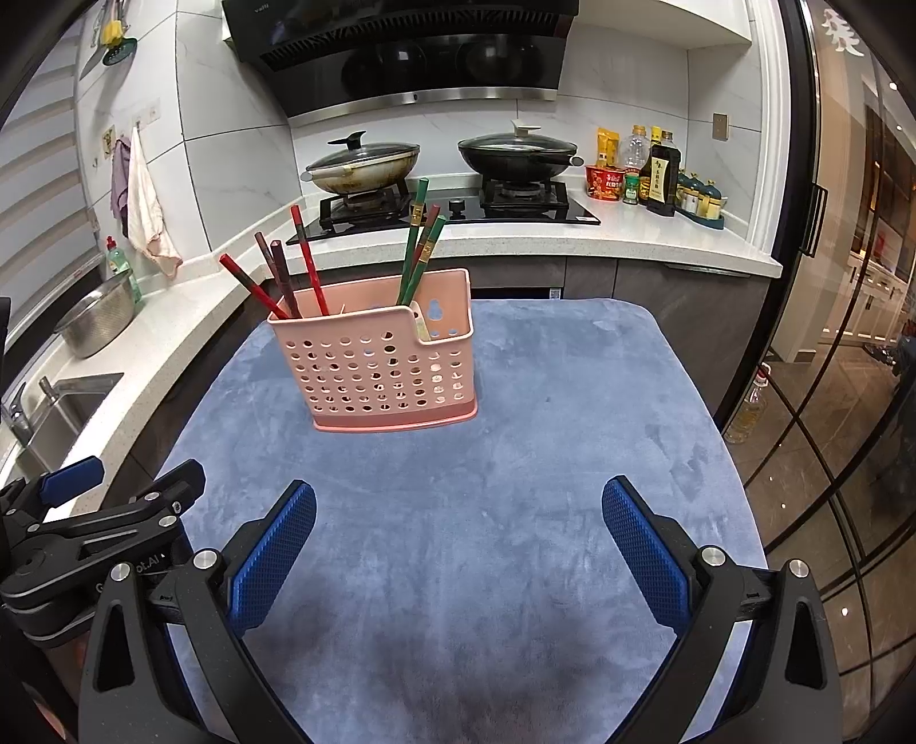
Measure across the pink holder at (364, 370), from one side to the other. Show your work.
Physical size ≈ 15.8 cm
Opposite edges: (366, 280), (385, 431)
Size in the image = √((385 − 366)² + (431 − 280)²) = 152 px
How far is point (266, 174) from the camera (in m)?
0.836
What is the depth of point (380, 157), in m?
0.726
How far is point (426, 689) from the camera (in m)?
0.184
